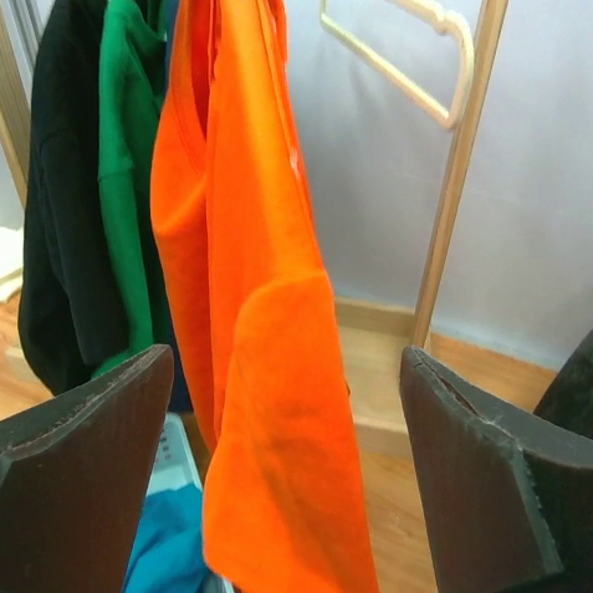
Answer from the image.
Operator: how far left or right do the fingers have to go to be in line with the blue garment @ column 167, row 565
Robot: left 10.8 cm
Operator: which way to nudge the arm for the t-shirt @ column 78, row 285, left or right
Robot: left
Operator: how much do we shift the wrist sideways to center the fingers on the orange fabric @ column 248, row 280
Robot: left 1.4 cm
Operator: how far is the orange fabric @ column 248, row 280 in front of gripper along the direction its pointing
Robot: ~3.1 cm
